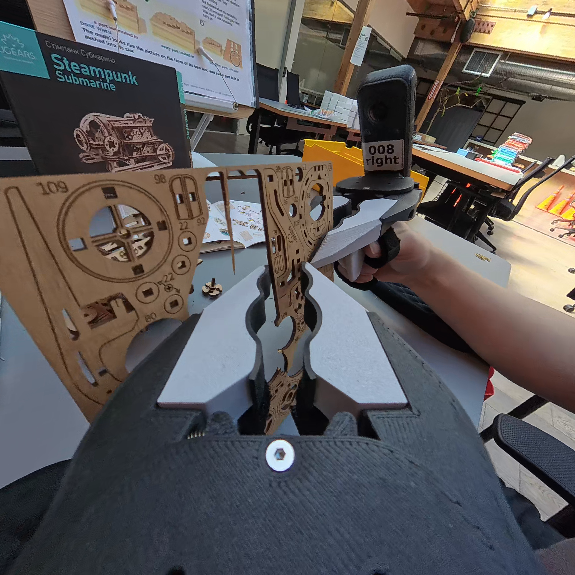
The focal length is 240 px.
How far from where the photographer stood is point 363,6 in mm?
3494

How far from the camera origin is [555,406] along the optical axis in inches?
50.87

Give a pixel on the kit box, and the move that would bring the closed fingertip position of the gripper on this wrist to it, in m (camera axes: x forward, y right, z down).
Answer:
(93, 109), offset (0.149, -0.242, -0.209)

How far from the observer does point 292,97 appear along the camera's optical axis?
3376mm

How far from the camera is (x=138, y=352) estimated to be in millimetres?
204

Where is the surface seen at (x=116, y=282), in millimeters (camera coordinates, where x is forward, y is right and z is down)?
(74, -52, -2)

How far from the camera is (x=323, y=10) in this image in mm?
4514

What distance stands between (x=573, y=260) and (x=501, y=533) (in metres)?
5.60

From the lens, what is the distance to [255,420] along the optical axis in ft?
0.56

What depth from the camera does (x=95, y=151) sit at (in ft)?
1.04

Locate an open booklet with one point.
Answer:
(236, 224)

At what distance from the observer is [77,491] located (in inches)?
1.91

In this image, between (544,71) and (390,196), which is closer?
(390,196)

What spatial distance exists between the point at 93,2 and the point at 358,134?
366.5 cm

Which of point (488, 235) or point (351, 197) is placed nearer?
point (351, 197)

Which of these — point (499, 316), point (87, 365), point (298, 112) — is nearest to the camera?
point (87, 365)

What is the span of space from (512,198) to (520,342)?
3.86 metres

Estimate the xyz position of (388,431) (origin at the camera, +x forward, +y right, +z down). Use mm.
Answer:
(58, 24, 34)

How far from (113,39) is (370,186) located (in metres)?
0.41
